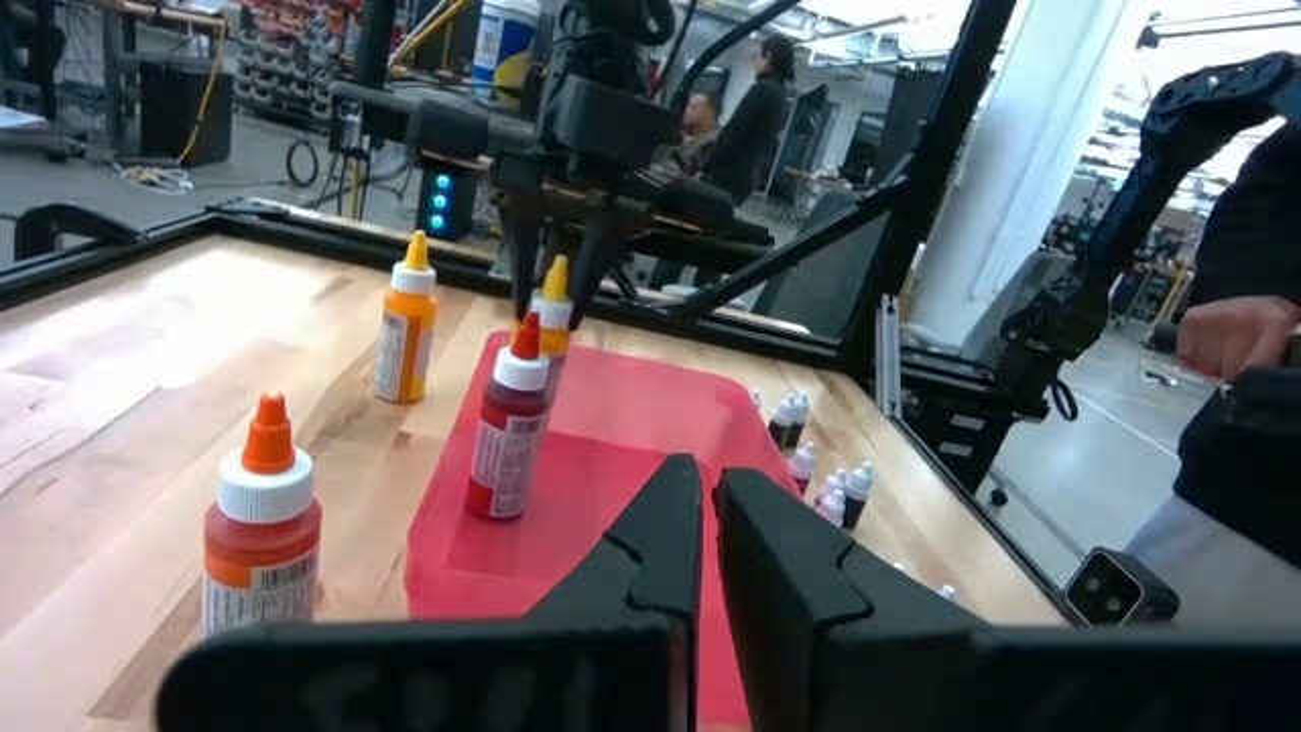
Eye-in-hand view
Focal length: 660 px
depth reading for the yellow-orange bottle at x=409, y=322 (centimeters) = 46.7
depth reading for the orange bottle at x=261, y=537 (centimeters) = 22.9
true width of the yellow-orange bottle at x=409, y=322 (centimeters) = 3.6
